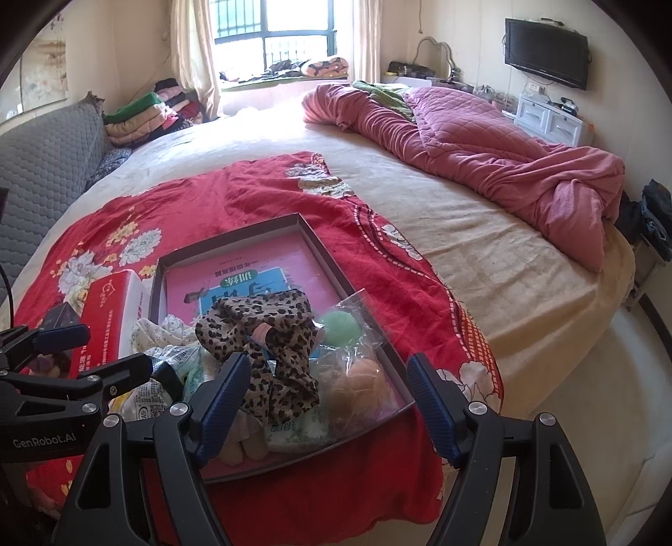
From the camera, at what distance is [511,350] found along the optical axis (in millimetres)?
238

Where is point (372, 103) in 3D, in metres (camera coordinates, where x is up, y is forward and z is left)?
(0.664, 0.756, -0.150)

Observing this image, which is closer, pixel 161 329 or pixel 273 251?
pixel 161 329

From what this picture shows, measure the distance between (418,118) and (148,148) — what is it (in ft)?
4.85

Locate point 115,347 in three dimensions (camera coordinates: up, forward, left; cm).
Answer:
(-5.2, 16.4, 18.9)

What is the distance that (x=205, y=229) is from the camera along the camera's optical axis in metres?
0.41

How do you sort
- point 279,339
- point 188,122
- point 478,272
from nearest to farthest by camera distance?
point 279,339
point 478,272
point 188,122

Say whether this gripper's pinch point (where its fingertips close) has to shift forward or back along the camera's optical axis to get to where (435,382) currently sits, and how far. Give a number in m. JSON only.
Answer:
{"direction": "back", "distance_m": 0.039}

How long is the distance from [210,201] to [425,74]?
314.5 centimetres

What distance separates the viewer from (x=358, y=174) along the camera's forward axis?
1.836 ft

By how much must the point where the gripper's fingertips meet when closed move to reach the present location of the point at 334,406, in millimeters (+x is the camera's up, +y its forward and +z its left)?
(-48, 41, -1)

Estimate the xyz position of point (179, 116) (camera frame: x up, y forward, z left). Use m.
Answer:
(1.293, 1.395, 1.151)

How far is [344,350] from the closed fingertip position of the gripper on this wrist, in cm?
6.6

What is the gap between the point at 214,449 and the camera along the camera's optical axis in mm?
68

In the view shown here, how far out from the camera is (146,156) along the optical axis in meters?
0.95

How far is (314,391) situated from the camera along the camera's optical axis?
0.17m

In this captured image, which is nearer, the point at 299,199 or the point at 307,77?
the point at 299,199

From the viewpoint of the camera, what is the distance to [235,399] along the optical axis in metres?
0.09

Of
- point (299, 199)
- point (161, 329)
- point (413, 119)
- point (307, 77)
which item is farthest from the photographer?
point (307, 77)

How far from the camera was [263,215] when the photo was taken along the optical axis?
425 mm

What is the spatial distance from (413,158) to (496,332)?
0.51 meters

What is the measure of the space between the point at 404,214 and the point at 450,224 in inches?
3.23

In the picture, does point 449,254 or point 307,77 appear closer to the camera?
point 449,254

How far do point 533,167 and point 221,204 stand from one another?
689 millimetres

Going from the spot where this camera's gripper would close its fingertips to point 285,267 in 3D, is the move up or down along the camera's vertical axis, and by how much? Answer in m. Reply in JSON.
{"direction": "up", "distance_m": 0.062}

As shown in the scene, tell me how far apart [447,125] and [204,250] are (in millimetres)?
649

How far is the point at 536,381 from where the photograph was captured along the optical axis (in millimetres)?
226
